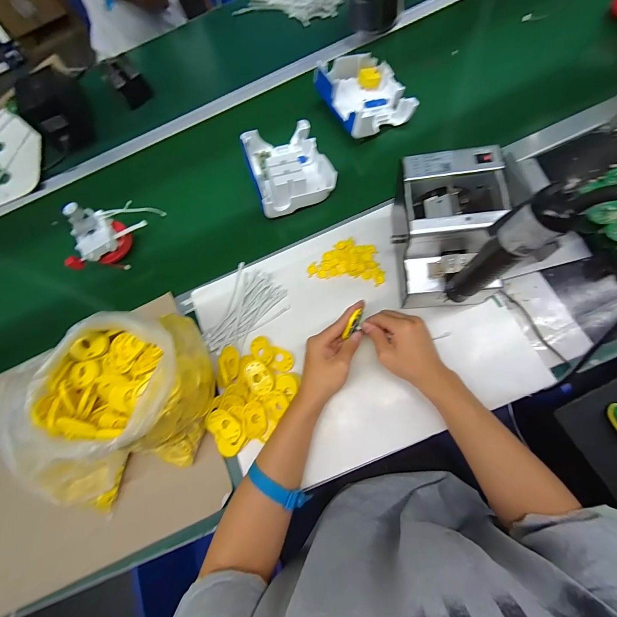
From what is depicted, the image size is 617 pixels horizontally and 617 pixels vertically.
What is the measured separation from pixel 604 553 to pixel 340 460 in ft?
0.96

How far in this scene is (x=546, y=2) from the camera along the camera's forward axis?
2.286ft

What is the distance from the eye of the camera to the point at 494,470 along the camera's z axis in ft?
1.24

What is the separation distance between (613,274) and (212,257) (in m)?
0.79

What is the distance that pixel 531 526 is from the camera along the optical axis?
0.34 metres

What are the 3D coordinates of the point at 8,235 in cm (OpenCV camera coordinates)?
(-74.9, -18.2, 76.5)

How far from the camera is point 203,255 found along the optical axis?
0.78 metres

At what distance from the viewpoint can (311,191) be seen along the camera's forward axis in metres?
0.57

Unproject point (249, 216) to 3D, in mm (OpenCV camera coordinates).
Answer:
(-158, -245, 813)

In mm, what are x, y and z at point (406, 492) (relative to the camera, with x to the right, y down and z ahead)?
(154, 289, 482)

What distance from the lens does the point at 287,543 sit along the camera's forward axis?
44.6 centimetres

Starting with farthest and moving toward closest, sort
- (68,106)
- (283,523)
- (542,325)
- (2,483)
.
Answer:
1. (68,106)
2. (2,483)
3. (542,325)
4. (283,523)

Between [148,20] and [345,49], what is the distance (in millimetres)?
673

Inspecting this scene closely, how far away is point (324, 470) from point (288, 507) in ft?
0.26

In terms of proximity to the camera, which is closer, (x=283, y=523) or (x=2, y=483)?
(x=283, y=523)

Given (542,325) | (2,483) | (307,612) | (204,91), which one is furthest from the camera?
(204,91)

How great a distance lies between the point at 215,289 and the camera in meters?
0.58

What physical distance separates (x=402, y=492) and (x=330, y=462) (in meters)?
0.13

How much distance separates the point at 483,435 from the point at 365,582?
0.701 ft

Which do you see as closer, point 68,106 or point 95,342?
point 95,342

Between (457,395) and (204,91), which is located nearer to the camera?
(457,395)

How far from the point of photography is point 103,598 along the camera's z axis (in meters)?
1.10

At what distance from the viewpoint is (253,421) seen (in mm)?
479
